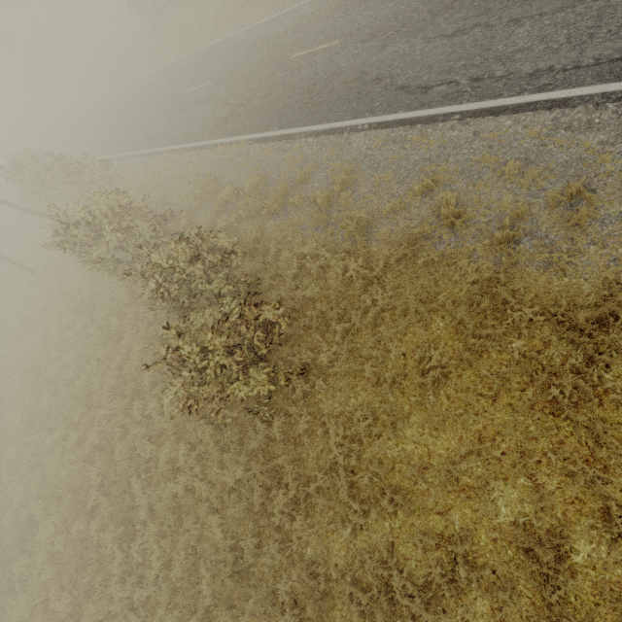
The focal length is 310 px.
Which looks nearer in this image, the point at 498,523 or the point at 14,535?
the point at 498,523

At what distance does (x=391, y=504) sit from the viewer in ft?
17.6

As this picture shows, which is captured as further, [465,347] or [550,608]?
[465,347]

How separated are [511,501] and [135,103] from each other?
26.8 m

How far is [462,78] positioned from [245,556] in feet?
38.6

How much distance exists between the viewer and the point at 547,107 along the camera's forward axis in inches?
252

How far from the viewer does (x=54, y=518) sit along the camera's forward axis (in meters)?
9.38

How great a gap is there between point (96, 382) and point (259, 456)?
308 inches

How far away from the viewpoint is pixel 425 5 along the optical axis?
9.17 m

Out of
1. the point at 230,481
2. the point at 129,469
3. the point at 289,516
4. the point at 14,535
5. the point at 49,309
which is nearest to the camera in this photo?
the point at 289,516

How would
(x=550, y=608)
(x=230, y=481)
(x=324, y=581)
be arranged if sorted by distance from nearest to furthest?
1. (x=550, y=608)
2. (x=324, y=581)
3. (x=230, y=481)

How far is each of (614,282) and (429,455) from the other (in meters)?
4.01

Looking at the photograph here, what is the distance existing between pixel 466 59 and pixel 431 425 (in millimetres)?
8706

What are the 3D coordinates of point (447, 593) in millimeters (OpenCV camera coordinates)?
(1960, 4053, 4465)

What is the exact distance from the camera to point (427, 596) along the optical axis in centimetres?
464

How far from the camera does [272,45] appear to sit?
13.3 meters

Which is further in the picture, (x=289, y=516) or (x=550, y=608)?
(x=289, y=516)

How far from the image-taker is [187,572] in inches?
267

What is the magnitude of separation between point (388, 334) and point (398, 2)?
35.9ft

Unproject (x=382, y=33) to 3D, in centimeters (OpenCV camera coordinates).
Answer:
(223, -867, 972)

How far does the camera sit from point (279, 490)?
592cm

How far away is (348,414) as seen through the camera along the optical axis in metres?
6.31
